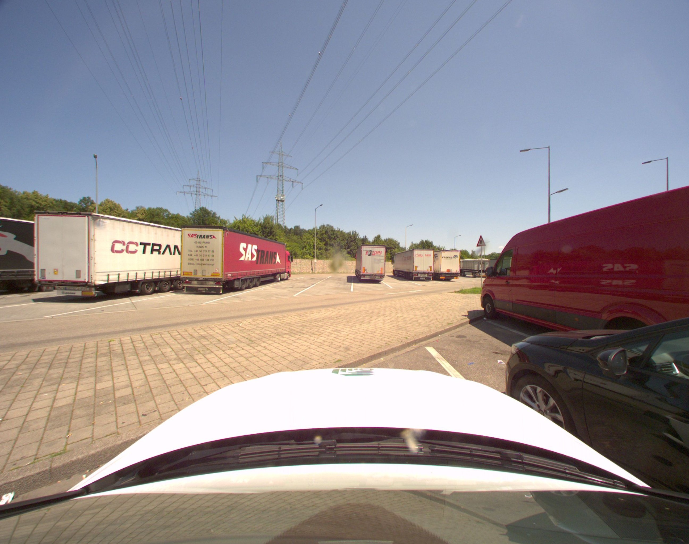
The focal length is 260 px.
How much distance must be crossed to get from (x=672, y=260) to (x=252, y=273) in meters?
19.8

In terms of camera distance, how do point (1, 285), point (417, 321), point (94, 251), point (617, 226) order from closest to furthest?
point (617, 226) < point (417, 321) < point (94, 251) < point (1, 285)

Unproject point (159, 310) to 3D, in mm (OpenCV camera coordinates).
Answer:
(-7663, 1577, 10379)

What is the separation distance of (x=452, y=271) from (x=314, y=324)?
29609mm

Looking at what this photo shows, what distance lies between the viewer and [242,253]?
57.3ft

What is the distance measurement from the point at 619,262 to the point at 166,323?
33.2ft

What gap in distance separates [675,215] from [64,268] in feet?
61.0

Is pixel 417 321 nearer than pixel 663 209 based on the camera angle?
No

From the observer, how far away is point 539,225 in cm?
585

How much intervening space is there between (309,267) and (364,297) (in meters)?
35.0

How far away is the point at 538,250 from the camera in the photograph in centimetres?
570

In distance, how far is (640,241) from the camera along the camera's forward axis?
356 cm

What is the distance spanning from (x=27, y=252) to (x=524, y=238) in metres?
23.4

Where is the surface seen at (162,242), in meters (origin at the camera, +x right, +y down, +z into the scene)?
(-11.28, -1.68, 15.56)

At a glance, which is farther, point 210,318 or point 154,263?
point 154,263

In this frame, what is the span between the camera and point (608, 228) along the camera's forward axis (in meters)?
4.08

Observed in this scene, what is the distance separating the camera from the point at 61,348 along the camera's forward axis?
4525mm

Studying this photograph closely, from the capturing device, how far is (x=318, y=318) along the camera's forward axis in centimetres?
742

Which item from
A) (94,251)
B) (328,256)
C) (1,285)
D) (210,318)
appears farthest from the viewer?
(328,256)

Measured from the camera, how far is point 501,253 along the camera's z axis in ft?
24.5

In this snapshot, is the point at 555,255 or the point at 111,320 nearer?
the point at 555,255

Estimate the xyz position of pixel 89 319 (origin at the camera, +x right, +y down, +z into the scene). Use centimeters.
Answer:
(-835, 155, 827)

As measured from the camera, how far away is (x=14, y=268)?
13515 mm
